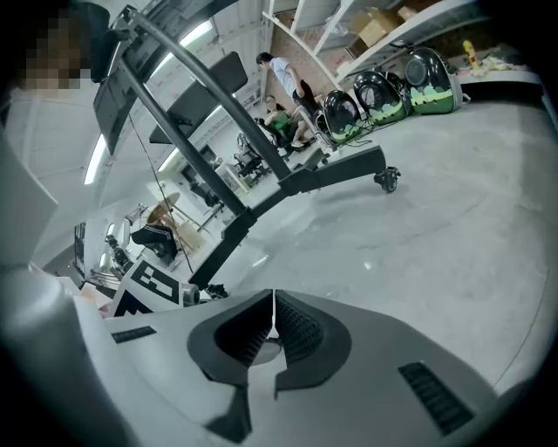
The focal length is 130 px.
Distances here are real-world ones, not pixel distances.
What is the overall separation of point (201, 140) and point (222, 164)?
9.283ft

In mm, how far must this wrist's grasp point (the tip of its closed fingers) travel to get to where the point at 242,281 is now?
306

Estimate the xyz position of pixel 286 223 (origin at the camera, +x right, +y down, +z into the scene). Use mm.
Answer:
(38, -10, 484)

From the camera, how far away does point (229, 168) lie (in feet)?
8.298

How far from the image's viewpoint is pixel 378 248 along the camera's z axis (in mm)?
193

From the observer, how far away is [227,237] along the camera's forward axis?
1.329ft

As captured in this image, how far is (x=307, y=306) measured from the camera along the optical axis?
0.079 m

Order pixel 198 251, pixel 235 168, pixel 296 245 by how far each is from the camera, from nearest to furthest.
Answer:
pixel 296 245, pixel 198 251, pixel 235 168

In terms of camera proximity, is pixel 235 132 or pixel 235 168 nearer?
pixel 235 168

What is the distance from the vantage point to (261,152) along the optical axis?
37.3cm

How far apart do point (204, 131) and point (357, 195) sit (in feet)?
17.493

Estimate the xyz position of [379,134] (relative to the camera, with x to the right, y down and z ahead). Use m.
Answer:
(0.632, -0.555, 0.593)

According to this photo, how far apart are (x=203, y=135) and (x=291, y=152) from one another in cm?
343.5

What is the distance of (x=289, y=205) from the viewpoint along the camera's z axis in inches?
23.74

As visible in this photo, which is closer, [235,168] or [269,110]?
[269,110]

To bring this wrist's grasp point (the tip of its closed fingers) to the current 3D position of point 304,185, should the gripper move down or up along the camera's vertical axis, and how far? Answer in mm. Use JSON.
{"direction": "up", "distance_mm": 173}

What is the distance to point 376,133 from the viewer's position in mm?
661

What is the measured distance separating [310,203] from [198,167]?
411 millimetres

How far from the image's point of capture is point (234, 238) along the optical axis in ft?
1.370

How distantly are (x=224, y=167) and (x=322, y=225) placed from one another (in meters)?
2.652

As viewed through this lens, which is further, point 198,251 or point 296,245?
point 198,251

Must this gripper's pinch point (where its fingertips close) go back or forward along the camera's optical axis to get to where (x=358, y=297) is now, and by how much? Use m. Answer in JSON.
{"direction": "forward", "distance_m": 0.054}

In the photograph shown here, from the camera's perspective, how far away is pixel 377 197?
27.9cm

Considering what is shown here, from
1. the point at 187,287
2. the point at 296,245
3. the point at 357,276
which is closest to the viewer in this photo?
the point at 187,287

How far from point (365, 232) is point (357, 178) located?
265 millimetres

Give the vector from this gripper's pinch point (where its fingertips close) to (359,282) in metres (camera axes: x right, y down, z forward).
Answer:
(0.136, 0.035, 0.070)

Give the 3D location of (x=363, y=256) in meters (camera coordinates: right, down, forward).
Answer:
(0.152, 0.053, 0.204)
